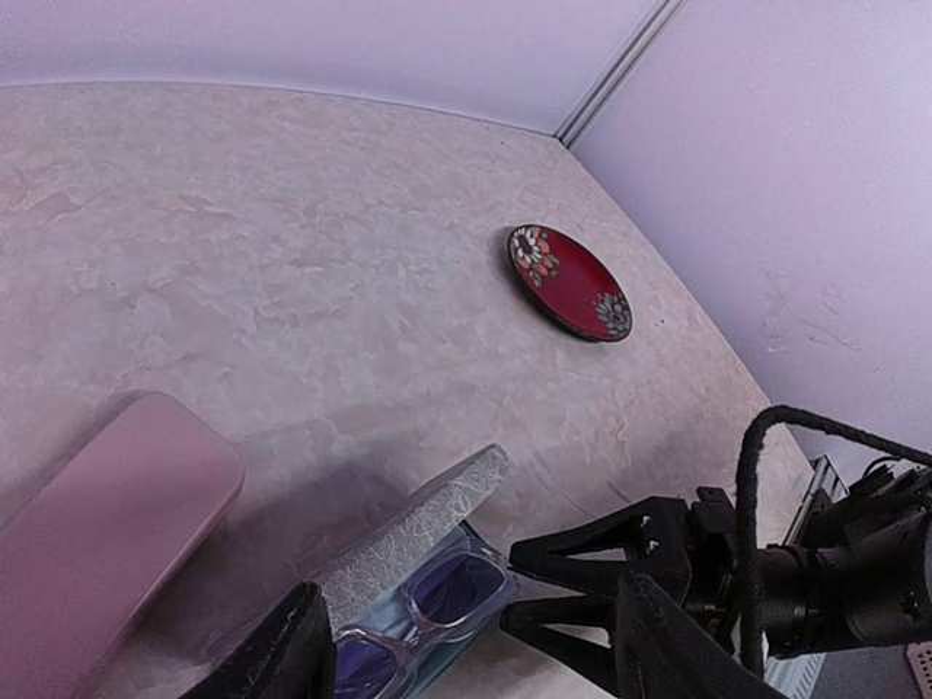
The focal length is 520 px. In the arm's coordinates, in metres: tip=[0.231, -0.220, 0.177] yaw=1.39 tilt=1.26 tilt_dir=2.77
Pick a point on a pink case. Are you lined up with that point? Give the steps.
Pink case: at (89, 552)
Where the gripper would land if lowered vertically: (295, 673)
Offset right in the image ~ -0.103 m
Offset up in the image ~ 0.025 m
Image right, in the arm's axes = (cos(yaw), sin(yaw)) = (cos(1.39), sin(1.39)) = (0.180, 0.984)
Image up, in the arm's axes = (-sin(yaw), cos(yaw)) = (-0.984, 0.180)
Move = offset right * image right + offset up * image up = -0.103 * (0.180, 0.984) + 0.025 * (-0.984, 0.180) = (-0.043, -0.097) m
Target = tip + move = (0.231, -0.220) + (-0.043, -0.097) = (0.188, -0.317) m
Length of the move = sqrt((-0.043)**2 + (-0.097)**2) = 0.106 m
Lined up (within 0.02 m)? 0.106 >= 0.02, so no
